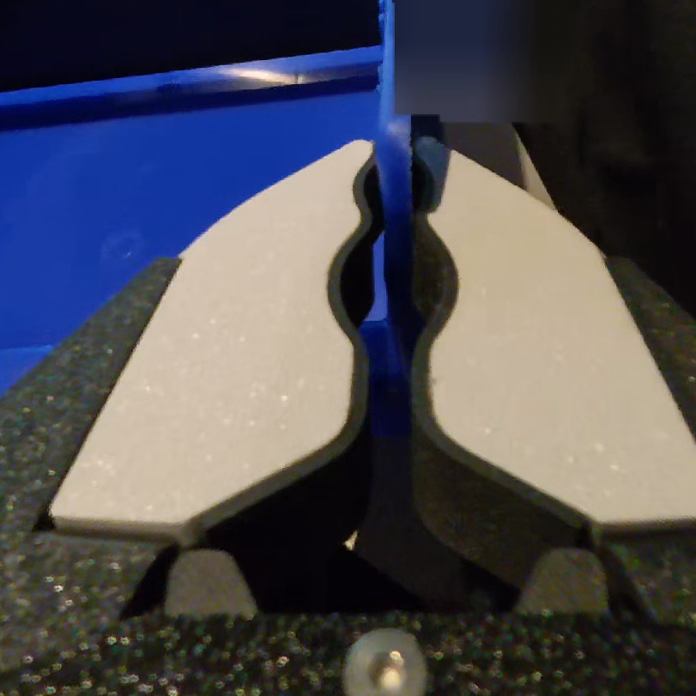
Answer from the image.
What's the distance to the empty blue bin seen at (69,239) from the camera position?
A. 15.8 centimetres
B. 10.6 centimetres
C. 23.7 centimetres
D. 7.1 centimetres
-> C. 23.7 centimetres
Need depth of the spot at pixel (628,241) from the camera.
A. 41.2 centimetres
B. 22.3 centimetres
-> B. 22.3 centimetres
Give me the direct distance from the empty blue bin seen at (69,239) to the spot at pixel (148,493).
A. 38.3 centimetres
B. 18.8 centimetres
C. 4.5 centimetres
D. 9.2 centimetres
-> B. 18.8 centimetres
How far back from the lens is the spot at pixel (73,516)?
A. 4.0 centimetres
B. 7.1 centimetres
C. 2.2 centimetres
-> B. 7.1 centimetres
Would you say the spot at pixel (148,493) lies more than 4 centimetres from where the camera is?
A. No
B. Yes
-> B. Yes
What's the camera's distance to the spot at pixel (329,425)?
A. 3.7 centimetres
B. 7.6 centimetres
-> B. 7.6 centimetres
